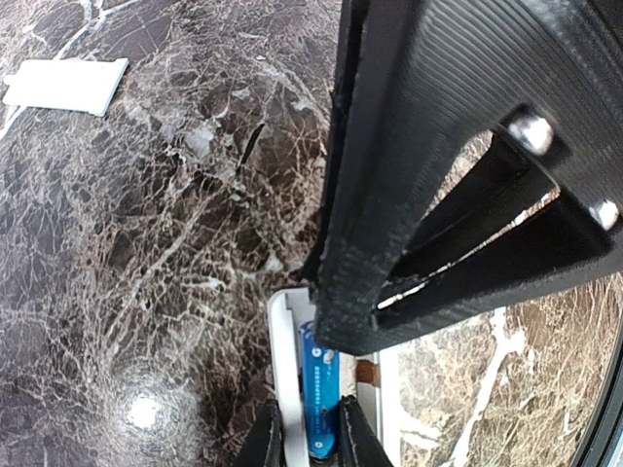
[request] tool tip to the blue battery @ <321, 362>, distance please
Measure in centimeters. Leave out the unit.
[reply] 2.3
